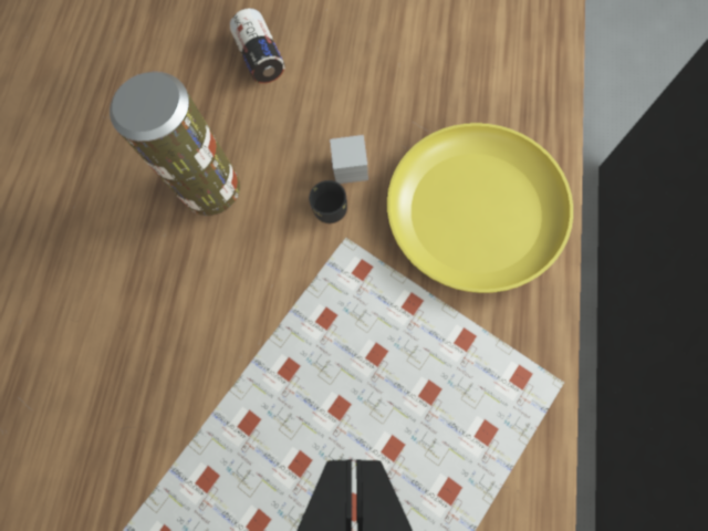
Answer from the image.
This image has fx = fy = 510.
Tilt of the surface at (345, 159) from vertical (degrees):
90°
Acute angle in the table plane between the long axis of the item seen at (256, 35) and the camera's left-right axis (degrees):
66°
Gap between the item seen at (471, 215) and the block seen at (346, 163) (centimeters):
2 cm
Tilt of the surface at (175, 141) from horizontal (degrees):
90°
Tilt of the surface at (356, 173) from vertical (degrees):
0°
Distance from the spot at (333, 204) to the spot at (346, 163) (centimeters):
4 cm
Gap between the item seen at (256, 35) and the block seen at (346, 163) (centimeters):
10 cm
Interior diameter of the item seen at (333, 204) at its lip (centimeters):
3 cm
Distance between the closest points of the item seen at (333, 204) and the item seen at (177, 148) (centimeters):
7 cm
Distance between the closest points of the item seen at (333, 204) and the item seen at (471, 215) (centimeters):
3 cm
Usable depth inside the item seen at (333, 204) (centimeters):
2 cm
